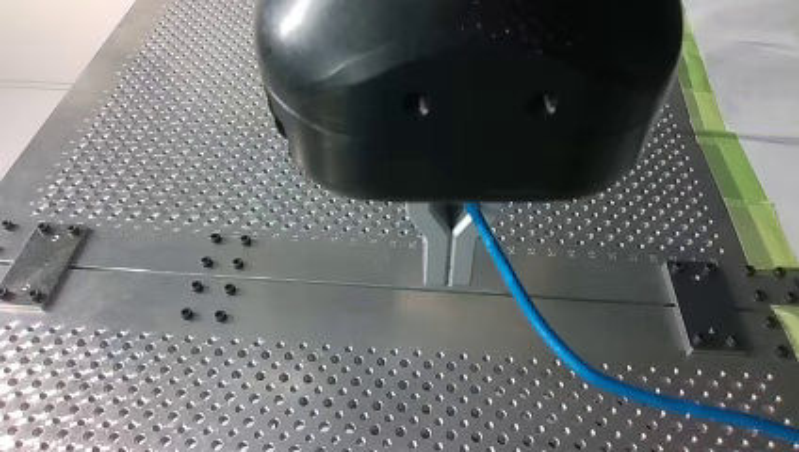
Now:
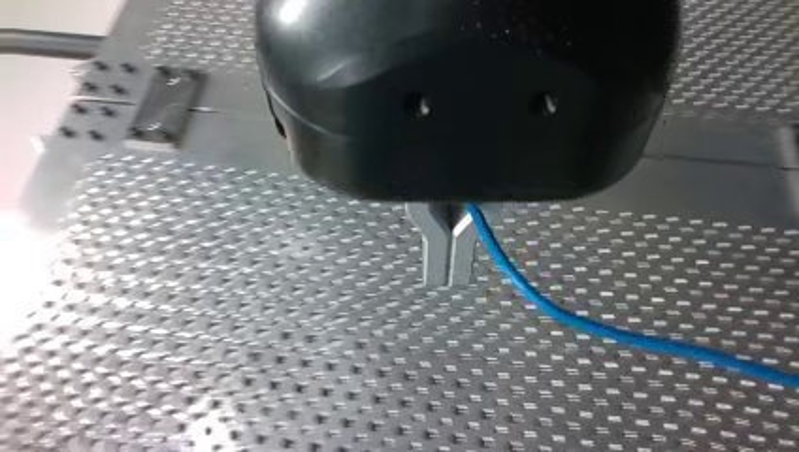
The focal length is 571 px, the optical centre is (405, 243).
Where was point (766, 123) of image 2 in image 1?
[646, 260]
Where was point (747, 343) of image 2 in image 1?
out of view
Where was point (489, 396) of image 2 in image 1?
out of view
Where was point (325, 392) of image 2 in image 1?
out of view
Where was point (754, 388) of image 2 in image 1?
out of view
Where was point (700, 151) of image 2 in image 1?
[586, 291]
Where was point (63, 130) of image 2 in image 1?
out of view
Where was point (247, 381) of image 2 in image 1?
out of view
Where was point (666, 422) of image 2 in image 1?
out of view
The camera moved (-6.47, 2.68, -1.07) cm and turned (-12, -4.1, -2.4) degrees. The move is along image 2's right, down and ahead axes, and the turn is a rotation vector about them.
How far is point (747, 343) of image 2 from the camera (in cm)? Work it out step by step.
In image 1: out of view, so can't triangulate
Depth by eye ≈ 44.5 cm
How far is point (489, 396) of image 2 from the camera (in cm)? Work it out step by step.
In image 1: out of view, so can't triangulate
Depth by eye ≈ 42.9 cm
